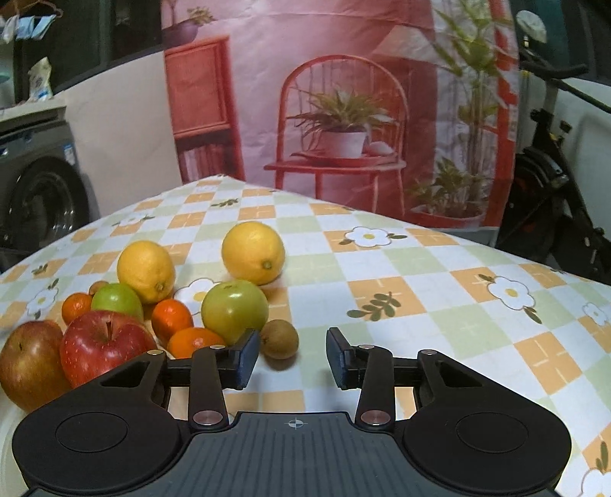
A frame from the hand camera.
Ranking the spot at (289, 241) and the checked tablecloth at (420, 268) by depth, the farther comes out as the spot at (289, 241).
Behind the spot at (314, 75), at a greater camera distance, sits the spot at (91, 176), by 380 mm.
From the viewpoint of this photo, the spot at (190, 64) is 658 mm away.
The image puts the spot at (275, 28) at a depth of 619 mm.
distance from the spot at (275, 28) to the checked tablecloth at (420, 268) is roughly 803 mm
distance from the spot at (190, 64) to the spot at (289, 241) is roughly 725 mm
